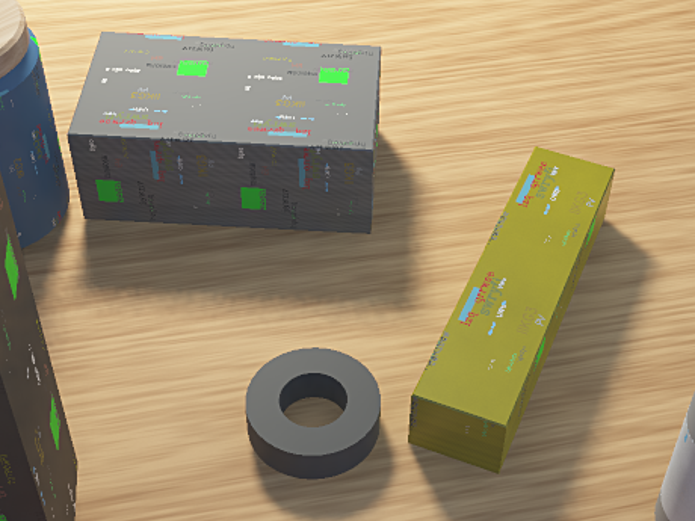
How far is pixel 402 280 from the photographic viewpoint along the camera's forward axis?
0.66 meters

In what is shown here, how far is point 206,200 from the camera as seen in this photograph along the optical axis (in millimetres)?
673

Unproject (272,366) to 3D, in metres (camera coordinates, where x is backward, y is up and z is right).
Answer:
(-0.595, -0.050, -0.036)

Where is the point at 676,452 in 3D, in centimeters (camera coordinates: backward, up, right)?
(-52.5, -8.2, 14.0)

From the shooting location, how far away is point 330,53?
2.282 ft

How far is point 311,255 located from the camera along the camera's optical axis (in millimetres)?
672

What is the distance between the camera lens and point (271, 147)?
25.31 inches

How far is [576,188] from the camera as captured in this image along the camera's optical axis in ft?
2.15

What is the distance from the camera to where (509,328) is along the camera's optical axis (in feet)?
1.93

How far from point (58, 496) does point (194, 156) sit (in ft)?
0.67

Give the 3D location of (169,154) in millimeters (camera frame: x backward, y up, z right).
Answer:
(-651, 55, -92)

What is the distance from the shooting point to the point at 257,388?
0.59 meters

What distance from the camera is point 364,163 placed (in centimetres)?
64.7
